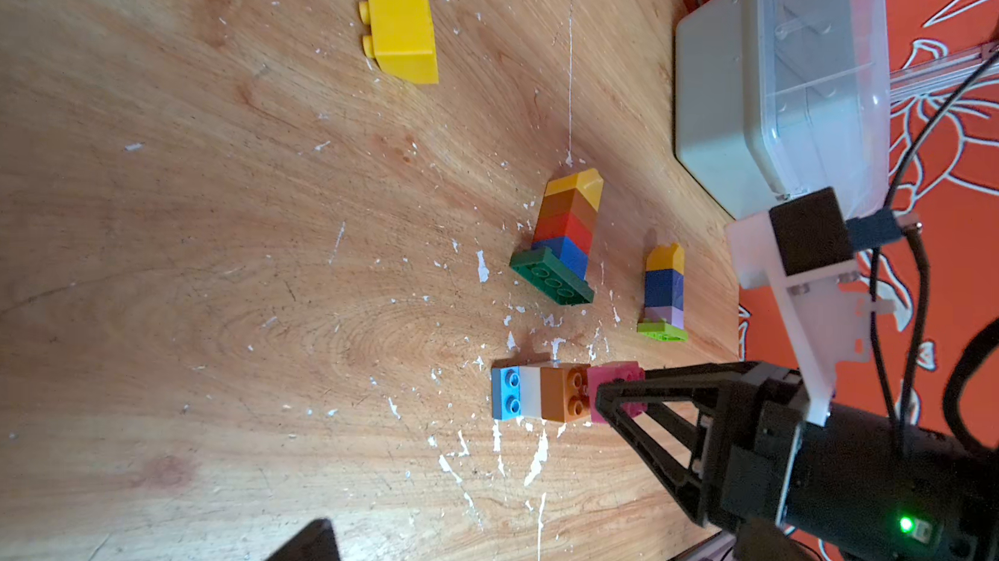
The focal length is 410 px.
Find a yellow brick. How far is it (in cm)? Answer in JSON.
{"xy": [398, 15], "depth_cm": 20.4}
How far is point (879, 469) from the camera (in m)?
0.17
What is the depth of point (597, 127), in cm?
38.4
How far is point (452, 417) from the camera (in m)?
0.24
